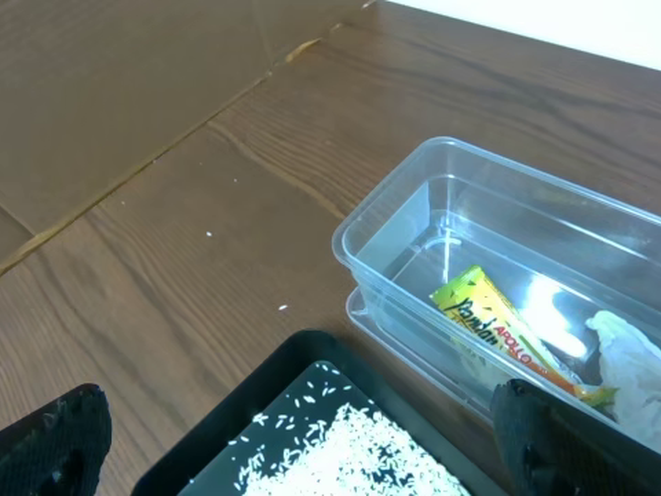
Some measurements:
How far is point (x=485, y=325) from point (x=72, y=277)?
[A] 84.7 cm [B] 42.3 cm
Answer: [B]
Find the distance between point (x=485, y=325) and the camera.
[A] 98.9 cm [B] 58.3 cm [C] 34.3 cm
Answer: [C]
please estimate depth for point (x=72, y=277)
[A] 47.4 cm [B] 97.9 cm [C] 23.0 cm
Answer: [A]
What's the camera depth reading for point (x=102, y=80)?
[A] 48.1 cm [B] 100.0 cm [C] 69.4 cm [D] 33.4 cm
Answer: [A]
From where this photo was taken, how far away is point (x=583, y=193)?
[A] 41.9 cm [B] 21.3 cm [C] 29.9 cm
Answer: [C]
